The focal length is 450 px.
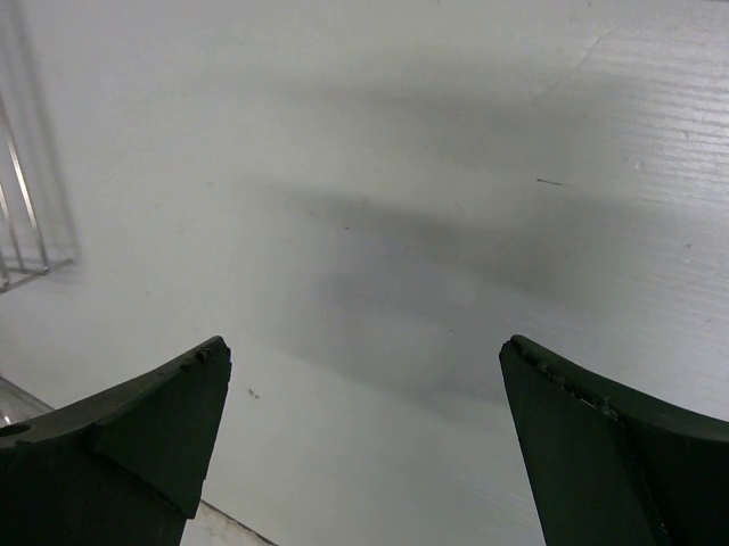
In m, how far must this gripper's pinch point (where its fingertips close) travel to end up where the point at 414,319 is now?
0.065

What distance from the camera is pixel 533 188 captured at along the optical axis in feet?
0.554

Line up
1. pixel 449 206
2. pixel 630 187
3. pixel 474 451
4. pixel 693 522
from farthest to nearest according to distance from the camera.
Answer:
pixel 474 451 → pixel 449 206 → pixel 630 187 → pixel 693 522

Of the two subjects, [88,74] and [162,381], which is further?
[88,74]

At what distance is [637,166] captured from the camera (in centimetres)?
15.2

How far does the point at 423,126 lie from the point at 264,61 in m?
0.084

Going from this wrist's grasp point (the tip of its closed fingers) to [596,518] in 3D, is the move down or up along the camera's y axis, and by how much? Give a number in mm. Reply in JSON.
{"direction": "down", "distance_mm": 23}

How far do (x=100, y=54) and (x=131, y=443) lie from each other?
0.252 m

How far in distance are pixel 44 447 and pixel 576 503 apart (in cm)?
10.0

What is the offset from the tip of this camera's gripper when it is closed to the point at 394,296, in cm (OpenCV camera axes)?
(1.6, -1.6, 6.1)

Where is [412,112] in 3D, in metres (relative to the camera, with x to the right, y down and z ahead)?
(0.020, -0.069, 0.182)

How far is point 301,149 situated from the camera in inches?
8.30

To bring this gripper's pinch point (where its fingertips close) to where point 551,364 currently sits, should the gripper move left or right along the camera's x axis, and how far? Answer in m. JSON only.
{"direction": "right", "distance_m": 0.050}

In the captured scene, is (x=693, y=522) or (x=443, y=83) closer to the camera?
(x=693, y=522)

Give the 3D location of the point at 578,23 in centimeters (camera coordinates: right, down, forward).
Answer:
(7.2, -8.7, 14.8)

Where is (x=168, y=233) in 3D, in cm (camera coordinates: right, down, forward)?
(-11.7, -2.9, 26.9)

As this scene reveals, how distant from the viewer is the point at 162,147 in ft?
0.823

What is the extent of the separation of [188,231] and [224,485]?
0.593 ft

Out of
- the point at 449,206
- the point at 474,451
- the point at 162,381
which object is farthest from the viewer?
the point at 474,451

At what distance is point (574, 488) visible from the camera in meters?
0.097

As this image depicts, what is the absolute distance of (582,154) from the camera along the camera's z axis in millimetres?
158

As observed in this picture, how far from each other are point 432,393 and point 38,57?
0.309 m

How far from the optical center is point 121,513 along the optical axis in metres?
0.085

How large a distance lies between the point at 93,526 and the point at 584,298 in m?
0.166

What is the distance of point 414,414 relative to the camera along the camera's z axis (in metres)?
0.223

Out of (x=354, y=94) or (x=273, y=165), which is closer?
(x=354, y=94)

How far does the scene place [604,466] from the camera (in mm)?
84
